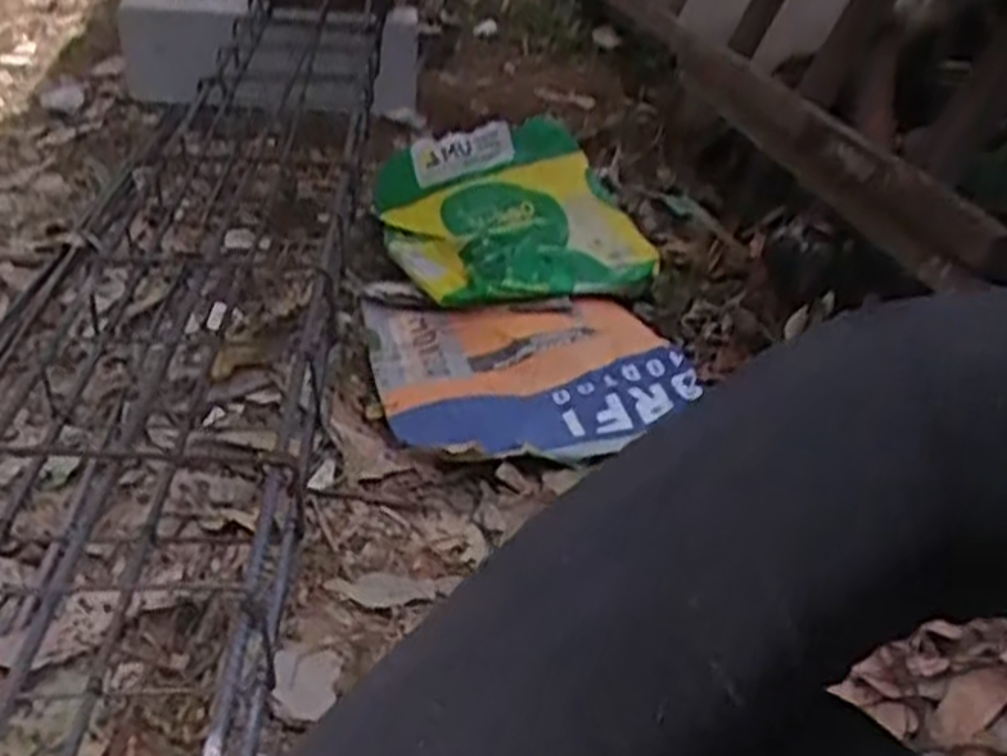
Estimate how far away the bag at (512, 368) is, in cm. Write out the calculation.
Edge pixels: (375, 384), (697, 377)
Actual span ≈ 40.7 cm
Apparent span = sqrt((697 - 375)^2 + (384 - 377)^2) = 322 px
Focal length ≈ 1020 px
Distance from the camera = focal length * actual span / apparent span = 1020 * 40.7 / 322 = 128.9 cm
